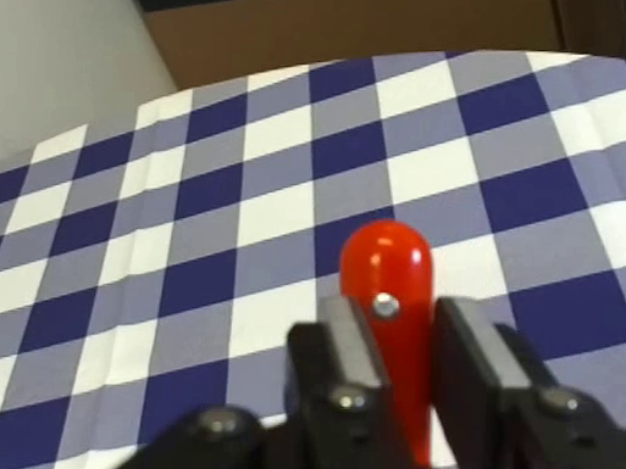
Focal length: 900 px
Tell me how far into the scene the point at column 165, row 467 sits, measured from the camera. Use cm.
10.8 cm
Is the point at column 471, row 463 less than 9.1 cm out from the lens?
No
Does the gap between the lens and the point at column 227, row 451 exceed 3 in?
Yes
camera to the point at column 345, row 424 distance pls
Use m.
0.120 m
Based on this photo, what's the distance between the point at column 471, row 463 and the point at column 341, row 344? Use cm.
2.8 cm
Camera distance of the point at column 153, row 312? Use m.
0.478 m
